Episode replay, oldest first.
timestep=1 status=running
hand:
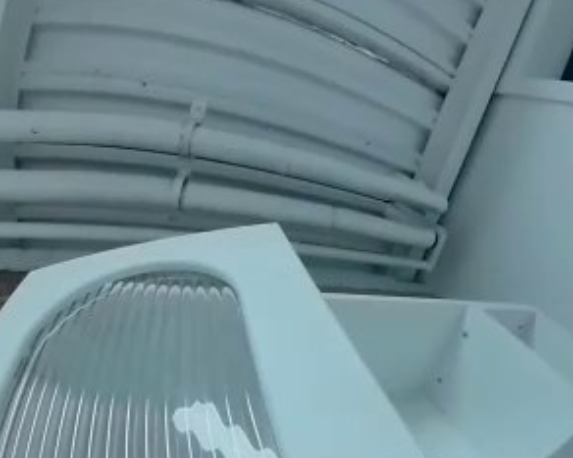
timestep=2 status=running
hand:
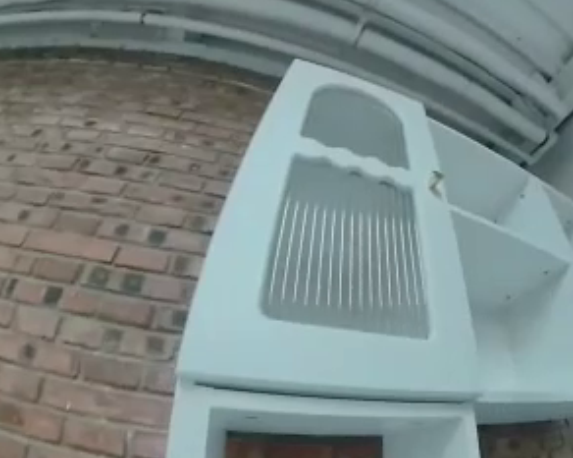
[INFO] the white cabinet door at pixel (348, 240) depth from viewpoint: 0.35 metres
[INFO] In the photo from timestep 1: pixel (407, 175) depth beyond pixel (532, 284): 0.68 metres
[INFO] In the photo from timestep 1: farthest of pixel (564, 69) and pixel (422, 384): Pixel (564, 69)
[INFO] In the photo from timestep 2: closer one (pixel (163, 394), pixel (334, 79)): Pixel (163, 394)
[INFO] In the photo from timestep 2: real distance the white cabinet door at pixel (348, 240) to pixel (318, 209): 0.05 metres
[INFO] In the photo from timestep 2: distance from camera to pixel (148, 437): 0.43 metres
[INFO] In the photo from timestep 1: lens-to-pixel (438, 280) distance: 1.34 metres
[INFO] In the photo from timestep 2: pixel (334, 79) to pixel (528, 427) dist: 0.99 metres
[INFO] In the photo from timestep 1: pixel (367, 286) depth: 1.27 metres
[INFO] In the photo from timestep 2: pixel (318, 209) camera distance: 0.37 metres
